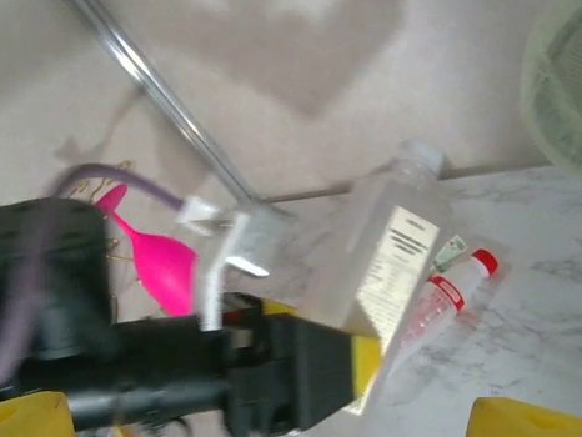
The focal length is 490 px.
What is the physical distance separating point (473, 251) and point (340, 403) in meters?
0.360

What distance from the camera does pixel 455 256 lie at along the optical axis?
1.894 ft

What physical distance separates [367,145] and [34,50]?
559 mm

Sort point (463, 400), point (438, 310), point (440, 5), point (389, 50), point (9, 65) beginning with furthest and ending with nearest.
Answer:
point (9, 65), point (389, 50), point (440, 5), point (438, 310), point (463, 400)

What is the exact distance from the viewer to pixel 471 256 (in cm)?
56.8

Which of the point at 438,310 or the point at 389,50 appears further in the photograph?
the point at 389,50

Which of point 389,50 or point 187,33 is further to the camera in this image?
point 187,33

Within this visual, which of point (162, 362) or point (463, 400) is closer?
point (162, 362)

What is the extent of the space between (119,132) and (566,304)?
735 mm

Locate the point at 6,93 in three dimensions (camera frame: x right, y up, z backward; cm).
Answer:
(-43.9, 19.4, -73.9)

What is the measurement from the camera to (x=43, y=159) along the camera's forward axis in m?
0.772

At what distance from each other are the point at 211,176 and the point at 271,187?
12.7 centimetres

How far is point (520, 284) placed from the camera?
0.545 m

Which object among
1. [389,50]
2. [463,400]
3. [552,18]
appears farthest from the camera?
[389,50]

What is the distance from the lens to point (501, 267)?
0.573 metres

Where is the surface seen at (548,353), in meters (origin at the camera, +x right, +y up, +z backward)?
(0.244, -0.129, -0.471)

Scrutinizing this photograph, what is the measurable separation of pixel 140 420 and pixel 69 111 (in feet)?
2.293

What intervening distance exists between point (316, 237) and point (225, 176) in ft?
0.948

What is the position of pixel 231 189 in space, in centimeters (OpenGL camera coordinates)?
(-12.7, 6.2, -104.3)

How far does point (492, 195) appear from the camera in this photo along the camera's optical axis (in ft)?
2.185

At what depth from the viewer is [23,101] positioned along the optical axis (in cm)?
75.6

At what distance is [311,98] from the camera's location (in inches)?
30.60

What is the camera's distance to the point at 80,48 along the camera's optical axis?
2.726 feet
